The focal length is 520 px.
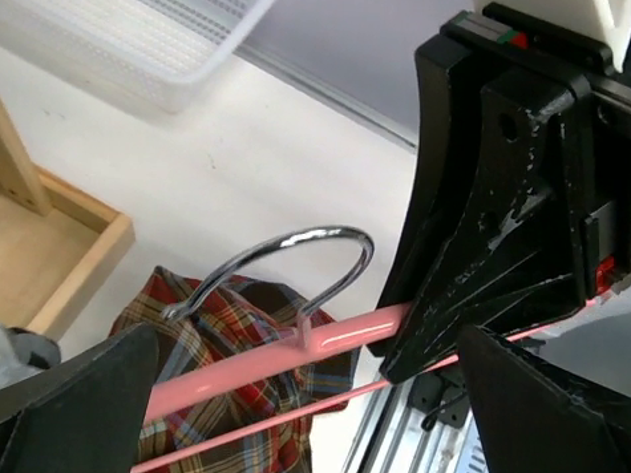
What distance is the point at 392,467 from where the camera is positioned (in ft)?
1.785

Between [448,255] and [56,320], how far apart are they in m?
0.444

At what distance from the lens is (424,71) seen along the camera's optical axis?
169mm

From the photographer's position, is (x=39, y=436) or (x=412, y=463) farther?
(x=412, y=463)

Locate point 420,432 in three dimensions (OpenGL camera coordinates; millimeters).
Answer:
(118, -220, -567)

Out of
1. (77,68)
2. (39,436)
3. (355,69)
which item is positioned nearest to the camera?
(39,436)

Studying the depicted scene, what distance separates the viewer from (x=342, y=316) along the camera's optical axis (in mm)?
609

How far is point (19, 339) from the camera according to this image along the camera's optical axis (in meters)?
0.266

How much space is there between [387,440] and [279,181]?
13.41 inches

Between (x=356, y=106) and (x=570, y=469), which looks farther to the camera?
(x=356, y=106)

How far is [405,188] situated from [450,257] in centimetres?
54.8

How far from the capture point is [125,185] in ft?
2.033

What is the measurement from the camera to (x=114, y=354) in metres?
0.113

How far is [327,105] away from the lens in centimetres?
76.4

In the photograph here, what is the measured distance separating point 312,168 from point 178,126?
0.180 metres

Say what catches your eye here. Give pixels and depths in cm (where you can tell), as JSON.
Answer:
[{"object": "silver hook", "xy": [319, 234]}, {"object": "pink rod", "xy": [250, 371], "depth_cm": 18.4}]

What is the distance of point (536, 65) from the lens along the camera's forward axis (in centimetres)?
14.1

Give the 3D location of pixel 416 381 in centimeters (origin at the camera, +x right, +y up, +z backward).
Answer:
(11.7, -16.8, -58.7)
